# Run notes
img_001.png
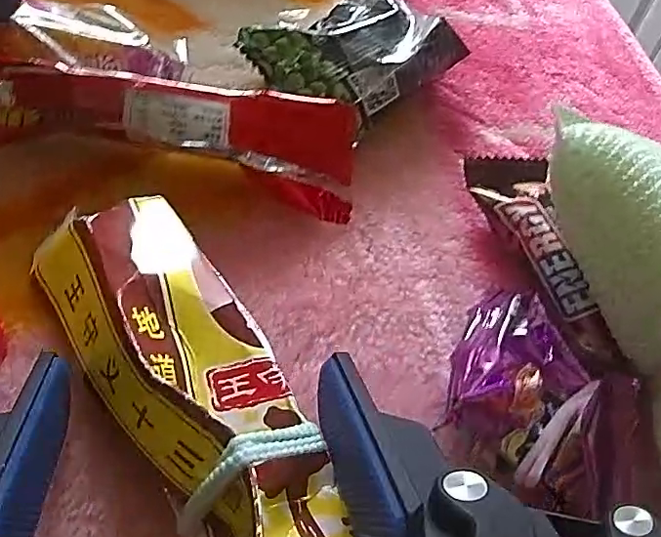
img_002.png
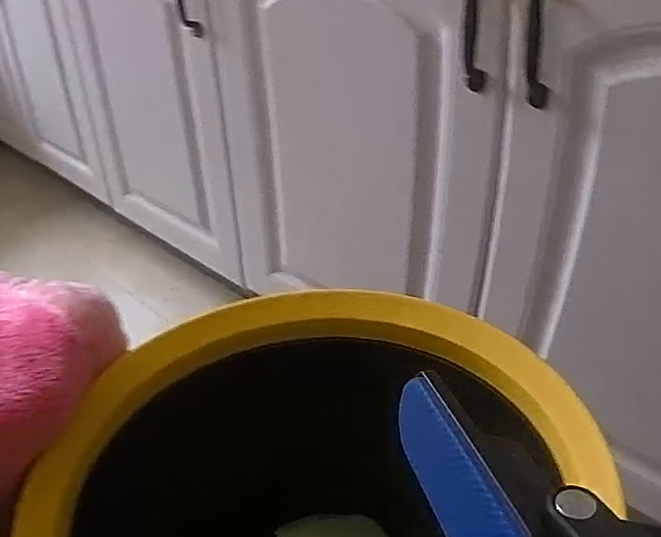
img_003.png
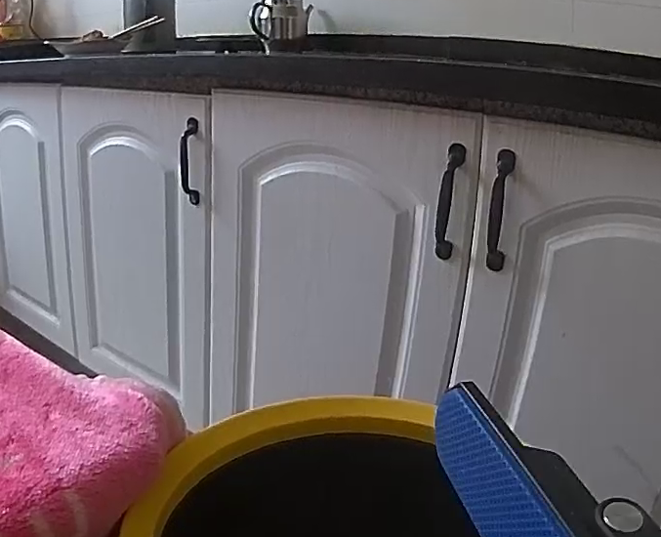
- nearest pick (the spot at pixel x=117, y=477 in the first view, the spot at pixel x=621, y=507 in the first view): The spot at pixel x=621, y=507 in the first view
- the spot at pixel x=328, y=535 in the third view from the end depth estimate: 9.8 centimetres
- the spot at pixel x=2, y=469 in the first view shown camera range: 7.6 centimetres
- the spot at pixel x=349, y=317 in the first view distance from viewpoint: 14.9 centimetres
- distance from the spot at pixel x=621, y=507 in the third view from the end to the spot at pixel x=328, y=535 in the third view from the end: 5.0 centimetres
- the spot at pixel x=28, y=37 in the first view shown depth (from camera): 14.4 centimetres
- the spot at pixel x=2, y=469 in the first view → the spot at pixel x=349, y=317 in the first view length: 9.2 centimetres
